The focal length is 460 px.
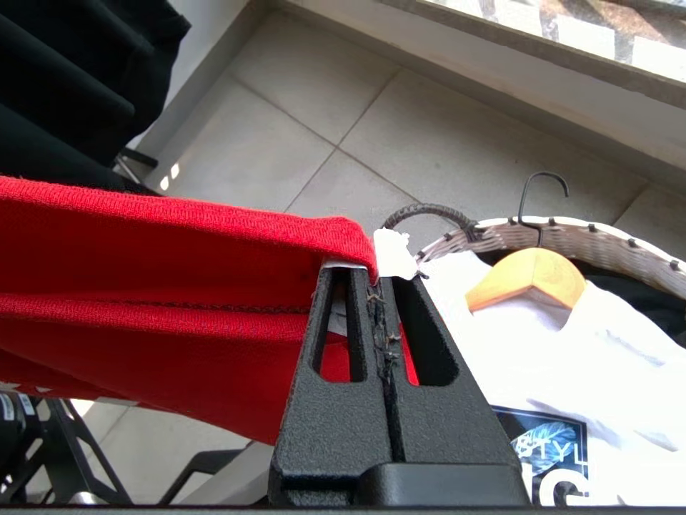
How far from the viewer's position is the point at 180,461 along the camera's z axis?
106.9 cm

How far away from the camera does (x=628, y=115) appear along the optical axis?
0.675m

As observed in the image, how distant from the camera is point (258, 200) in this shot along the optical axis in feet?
4.019

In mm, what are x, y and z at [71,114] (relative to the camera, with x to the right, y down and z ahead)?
(-341, -179, 563)

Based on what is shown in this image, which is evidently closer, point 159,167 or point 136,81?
point 136,81

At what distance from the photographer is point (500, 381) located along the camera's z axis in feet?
1.482

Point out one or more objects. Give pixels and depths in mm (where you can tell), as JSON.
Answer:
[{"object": "wooden hanger", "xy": [529, 275]}, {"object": "basket", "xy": [617, 247], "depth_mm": 470}]

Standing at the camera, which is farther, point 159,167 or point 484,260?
point 159,167

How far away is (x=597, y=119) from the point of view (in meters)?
0.740

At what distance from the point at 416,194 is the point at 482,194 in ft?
0.467

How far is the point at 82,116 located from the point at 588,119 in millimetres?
761

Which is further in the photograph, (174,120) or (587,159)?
(174,120)

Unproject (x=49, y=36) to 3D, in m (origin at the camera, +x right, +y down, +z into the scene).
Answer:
(-0.347, -0.261, 0.528)

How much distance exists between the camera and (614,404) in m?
0.398

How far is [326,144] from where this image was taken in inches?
46.15

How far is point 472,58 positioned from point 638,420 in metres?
0.692

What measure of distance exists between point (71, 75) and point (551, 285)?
1.912 ft

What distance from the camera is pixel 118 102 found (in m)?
0.573
